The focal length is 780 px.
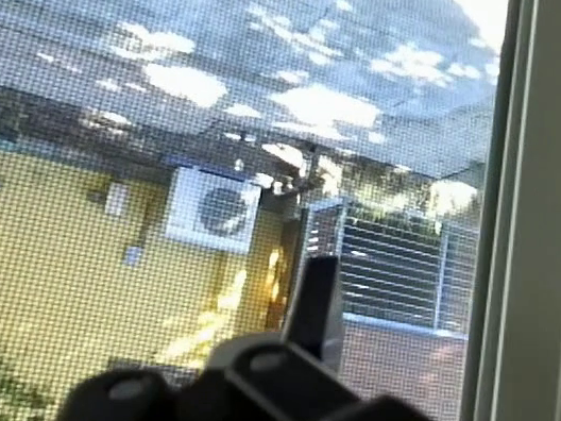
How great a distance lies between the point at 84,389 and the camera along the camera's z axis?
0.114 m

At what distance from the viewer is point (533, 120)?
24.1 centimetres

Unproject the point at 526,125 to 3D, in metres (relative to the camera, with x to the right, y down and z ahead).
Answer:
(0.078, -0.027, 0.240)

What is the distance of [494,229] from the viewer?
0.799 feet

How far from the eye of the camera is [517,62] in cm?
25.5

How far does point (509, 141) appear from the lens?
248 millimetres

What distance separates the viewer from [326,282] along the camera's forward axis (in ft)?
0.470

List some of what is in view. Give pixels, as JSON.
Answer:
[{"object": "glass", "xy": [201, 53]}]

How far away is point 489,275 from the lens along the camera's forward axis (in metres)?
0.240

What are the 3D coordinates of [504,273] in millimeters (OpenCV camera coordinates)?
(69, 20, 235)

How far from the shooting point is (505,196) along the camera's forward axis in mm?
242

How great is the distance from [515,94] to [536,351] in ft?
0.281
